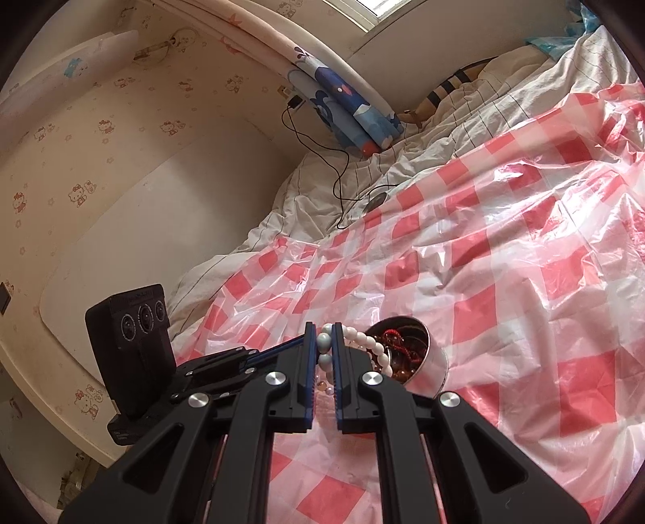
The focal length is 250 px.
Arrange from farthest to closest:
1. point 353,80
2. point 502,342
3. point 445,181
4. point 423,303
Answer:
point 353,80
point 445,181
point 423,303
point 502,342

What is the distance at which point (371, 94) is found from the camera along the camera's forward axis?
0.710 m

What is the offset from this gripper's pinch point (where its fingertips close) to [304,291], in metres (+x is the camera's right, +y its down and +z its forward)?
(-0.043, 0.010, 0.431)

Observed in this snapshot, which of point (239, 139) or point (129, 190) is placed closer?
point (129, 190)

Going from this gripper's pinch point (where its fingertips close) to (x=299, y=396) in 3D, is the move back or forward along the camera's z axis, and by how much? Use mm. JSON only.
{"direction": "back", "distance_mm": 54}

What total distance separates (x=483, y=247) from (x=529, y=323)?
13.9cm

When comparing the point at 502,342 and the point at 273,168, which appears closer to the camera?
the point at 502,342

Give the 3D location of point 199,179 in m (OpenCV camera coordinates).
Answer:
(-0.519, -0.381, 0.898)

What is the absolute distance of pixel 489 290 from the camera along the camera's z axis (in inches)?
8.51

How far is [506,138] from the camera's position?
11.00 inches

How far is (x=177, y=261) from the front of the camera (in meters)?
0.786

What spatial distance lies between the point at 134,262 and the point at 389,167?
3.026 ft

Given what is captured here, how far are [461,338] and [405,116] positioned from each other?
2.717 feet

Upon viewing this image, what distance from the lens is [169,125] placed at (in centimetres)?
83.9

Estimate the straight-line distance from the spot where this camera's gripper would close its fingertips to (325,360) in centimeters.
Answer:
1.9

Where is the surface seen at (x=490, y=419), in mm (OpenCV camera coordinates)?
(128, 113, 132)

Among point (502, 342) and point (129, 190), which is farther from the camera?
point (129, 190)

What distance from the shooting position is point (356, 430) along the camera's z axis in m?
0.067

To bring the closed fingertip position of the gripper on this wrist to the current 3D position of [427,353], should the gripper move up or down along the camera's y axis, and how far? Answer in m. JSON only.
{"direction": "down", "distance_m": 0.032}

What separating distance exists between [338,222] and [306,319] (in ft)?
1.398

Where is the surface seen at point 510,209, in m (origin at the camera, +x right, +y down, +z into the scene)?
(0.250, -0.082, 0.254)

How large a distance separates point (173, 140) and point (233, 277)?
31.91 inches

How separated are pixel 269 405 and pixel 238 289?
513 mm

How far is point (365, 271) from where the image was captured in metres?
0.429

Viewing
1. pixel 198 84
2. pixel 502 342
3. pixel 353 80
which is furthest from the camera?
pixel 198 84

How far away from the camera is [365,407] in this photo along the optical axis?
7.0 cm

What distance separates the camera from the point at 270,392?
7.1 cm
